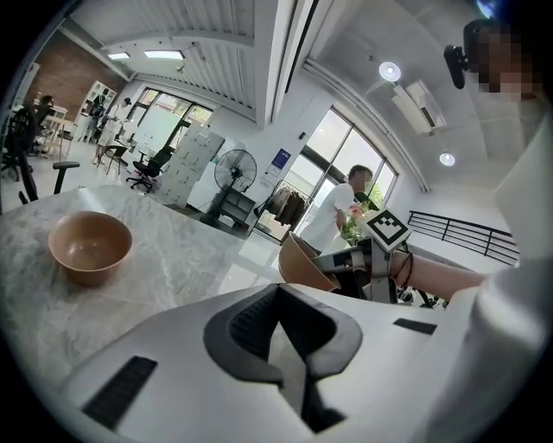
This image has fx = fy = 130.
Question: which of the spot at (352, 108) and the spot at (174, 190) does the camera see from farther away
Reply in plain English.
Answer: The spot at (352, 108) is the more distant one.

Question: For this image, determine the depth of the spot at (291, 131). Reply in plain English.
Answer: I'd say 9.5 ft.

Question: Verify: the spot at (257, 229) has smaller depth from the camera than the spot at (174, 254).
Answer: no

